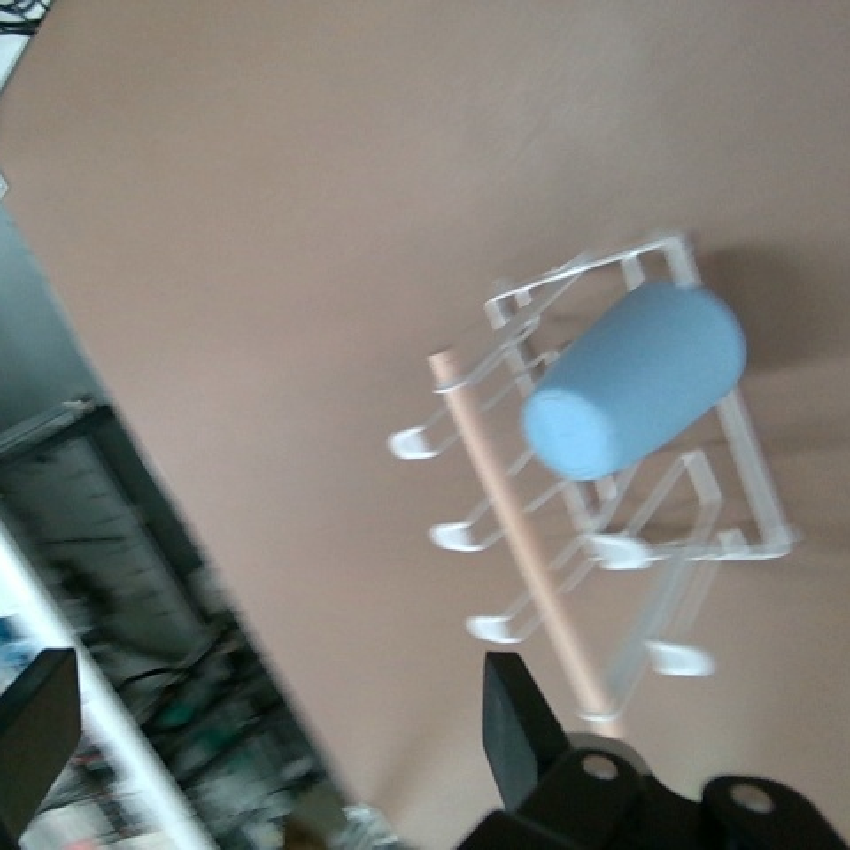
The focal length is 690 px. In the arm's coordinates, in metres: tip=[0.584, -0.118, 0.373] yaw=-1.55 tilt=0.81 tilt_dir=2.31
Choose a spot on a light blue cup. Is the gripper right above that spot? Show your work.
Light blue cup: at (634, 381)
Where the gripper would land: (666, 284)
Offset right in the image ~ 0.013 m (as if seen from straight overhead; perspective puts the point's pixel left of the landing spot)
Offset up in the image ~ -0.019 m
Image right, in the arm's axes = (cos(yaw), sin(yaw)) = (cos(-1.55), sin(-1.55)) = (0.021, -1.000)
Image up, in the arm's axes = (-sin(yaw), cos(yaw)) = (1.000, 0.021)
Move = offset right * image right + offset up * image up = 0.013 * (0.021, -1.000) + (-0.019) * (1.000, 0.021) = (-0.019, -0.013) m
New position = tip + move = (0.584, -0.118) + (-0.019, -0.013) = (0.565, -0.131) m
Distance to move = sqrt((-0.019)**2 + (-0.013)**2) = 0.023 m
Lined up (within 0.02 m)? 0.023 >= 0.02, so no
